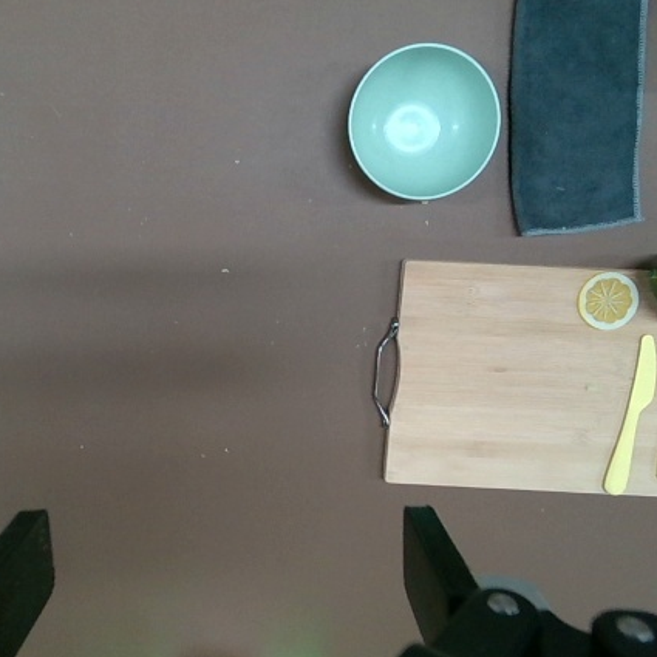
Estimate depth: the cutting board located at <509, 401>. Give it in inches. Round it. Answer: I'd estimate 24in.
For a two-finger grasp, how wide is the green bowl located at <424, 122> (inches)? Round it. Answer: About 5in across.
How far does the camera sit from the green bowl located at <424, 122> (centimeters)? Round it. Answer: Its depth is about 56cm.
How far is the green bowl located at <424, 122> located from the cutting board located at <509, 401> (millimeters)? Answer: Approximately 294mm.
